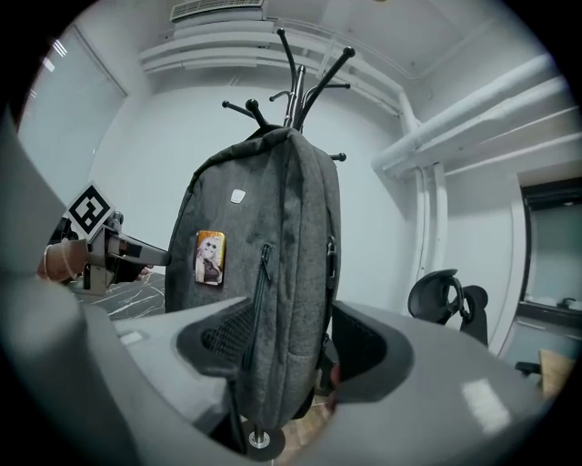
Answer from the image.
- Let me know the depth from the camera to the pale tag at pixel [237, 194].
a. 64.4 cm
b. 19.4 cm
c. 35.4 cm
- b. 19.4 cm
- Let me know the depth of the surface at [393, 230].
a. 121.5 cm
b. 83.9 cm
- a. 121.5 cm
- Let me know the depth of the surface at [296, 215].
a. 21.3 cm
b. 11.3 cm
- b. 11.3 cm
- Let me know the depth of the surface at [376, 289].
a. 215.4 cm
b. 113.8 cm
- b. 113.8 cm
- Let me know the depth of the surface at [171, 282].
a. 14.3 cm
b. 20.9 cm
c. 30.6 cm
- b. 20.9 cm
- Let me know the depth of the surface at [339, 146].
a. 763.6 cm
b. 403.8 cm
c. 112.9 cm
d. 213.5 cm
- c. 112.9 cm
